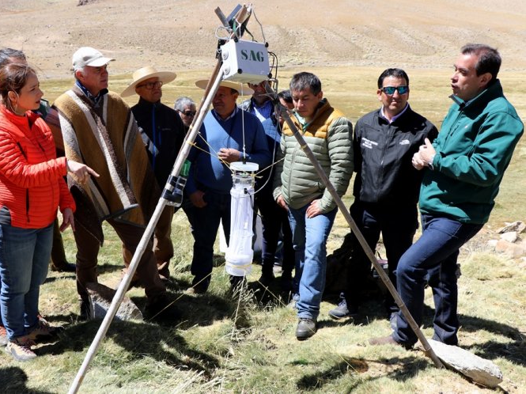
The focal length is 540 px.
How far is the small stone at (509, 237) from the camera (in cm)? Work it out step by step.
Edges: (500, 238), (518, 236)
Actual size ≈ 26.2 cm
Size in pixels = √((518 − 500)² + (238 − 236)²) = 18 px
Depth = focal length × actual size / size in pixels = 540 × 26.2 / 18 = 786.0 cm
